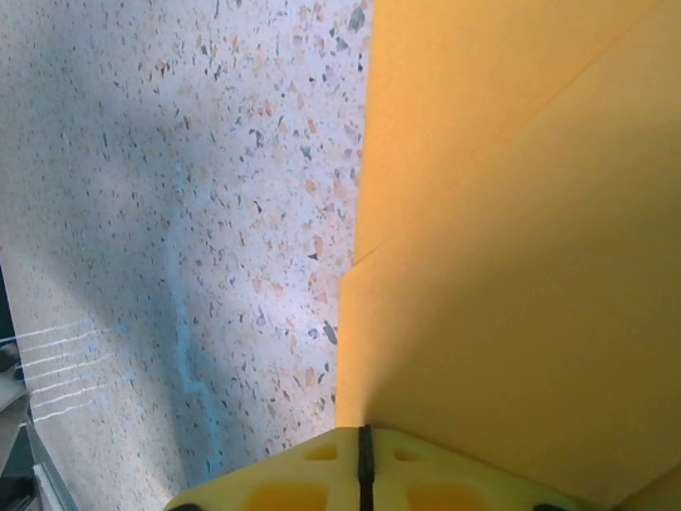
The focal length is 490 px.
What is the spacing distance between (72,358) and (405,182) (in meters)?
0.31

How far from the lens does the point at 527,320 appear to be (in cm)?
6.4

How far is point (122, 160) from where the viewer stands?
7.04 inches

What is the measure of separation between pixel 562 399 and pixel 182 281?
12.2 centimetres

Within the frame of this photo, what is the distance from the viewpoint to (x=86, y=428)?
323 mm

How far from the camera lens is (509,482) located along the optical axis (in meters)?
0.07

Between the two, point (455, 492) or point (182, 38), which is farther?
point (182, 38)

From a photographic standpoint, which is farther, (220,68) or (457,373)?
(220,68)

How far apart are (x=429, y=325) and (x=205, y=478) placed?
132mm

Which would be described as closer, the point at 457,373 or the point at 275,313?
the point at 457,373

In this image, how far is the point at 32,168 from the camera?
30.2 cm

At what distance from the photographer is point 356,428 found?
87 mm

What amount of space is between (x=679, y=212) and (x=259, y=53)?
0.276ft

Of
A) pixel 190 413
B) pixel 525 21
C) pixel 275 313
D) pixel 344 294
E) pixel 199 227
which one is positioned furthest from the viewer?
pixel 190 413

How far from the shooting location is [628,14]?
49 mm

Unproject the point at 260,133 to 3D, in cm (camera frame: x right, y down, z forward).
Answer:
(-1.7, -2.6, 10.9)

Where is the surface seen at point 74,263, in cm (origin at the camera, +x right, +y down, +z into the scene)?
(-14.0, 0.4, 26.3)

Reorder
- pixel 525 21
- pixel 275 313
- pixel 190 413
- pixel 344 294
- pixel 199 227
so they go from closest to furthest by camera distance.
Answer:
pixel 525 21 < pixel 344 294 < pixel 275 313 < pixel 199 227 < pixel 190 413

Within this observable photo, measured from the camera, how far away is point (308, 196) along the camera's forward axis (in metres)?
0.10

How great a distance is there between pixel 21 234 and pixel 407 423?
0.39 metres

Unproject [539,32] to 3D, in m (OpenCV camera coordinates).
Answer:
(0.023, -0.026, 0.056)

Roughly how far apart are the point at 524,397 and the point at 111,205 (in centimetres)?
17.9

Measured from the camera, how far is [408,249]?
0.08 metres
